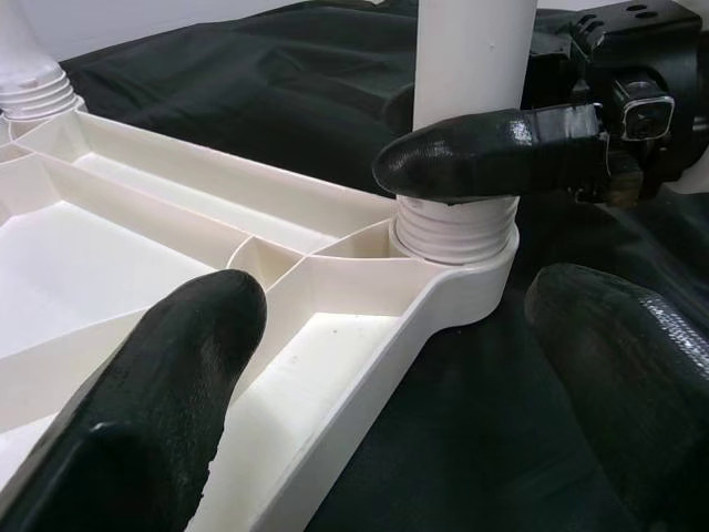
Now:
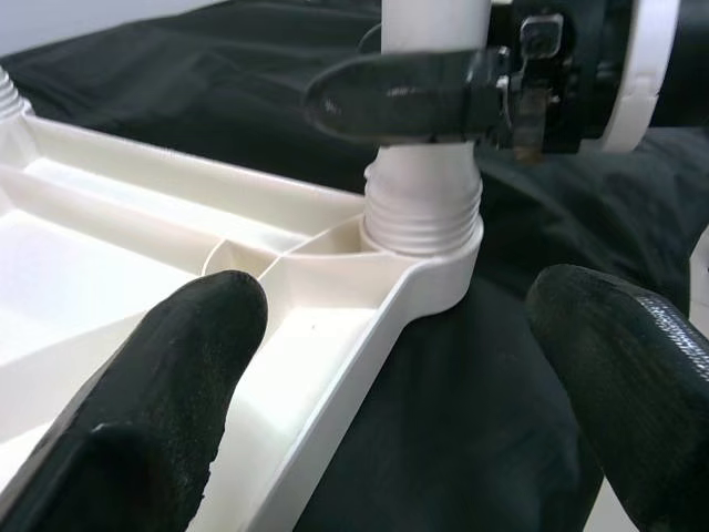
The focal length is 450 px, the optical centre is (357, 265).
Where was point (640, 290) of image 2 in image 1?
on the gripper
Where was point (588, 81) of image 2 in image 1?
moved
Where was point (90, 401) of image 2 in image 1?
on the gripper
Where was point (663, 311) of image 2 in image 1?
on the gripper
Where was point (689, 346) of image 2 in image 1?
on the gripper
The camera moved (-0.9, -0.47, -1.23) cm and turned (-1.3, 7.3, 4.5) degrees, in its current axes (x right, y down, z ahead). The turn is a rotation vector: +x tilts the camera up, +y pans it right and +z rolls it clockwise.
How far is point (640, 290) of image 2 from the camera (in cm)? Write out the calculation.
Same point in image 1: it moves with the camera, so can't triangulate
Depth by eye ~ 7.3 cm
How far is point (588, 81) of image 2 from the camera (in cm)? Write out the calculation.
Same point in image 1: it moved, so can't triangulate
Depth by eye ~ 12.2 cm
